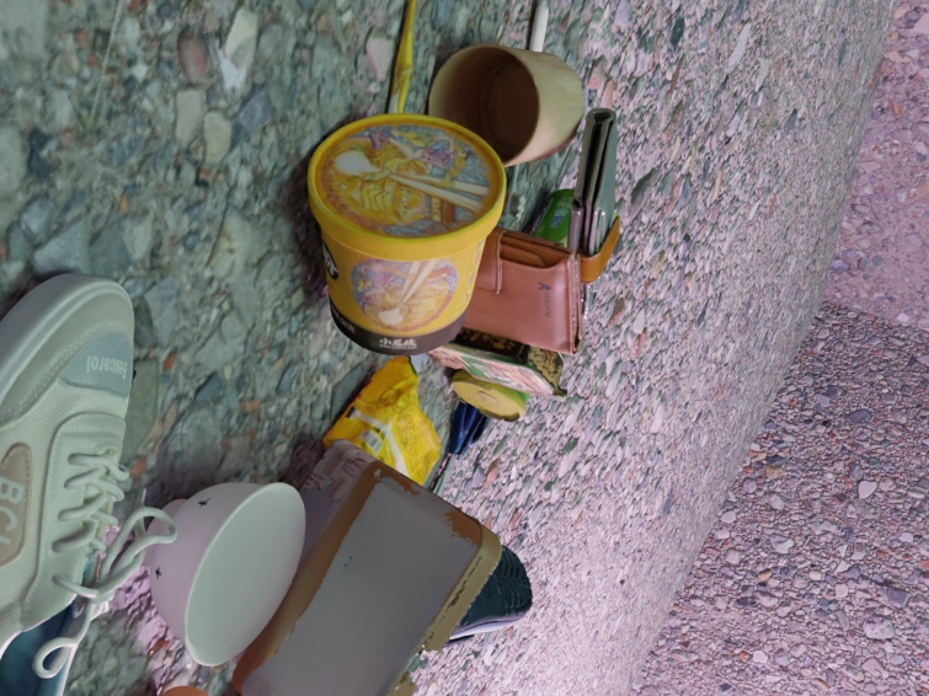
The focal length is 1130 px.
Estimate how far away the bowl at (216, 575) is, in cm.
68.6
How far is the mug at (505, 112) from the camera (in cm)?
82.0
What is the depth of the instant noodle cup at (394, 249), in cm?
71.4
